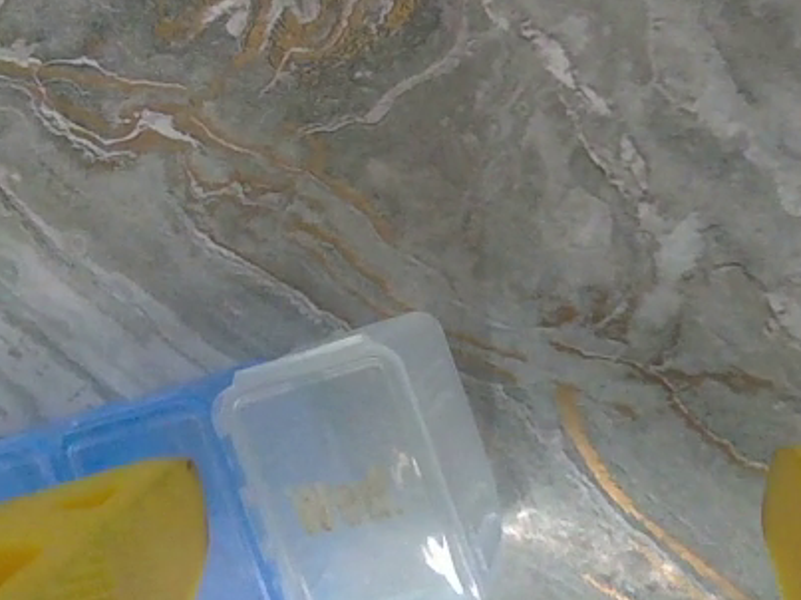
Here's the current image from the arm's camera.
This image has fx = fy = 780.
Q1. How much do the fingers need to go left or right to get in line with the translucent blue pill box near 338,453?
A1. left: 1.9 centimeters

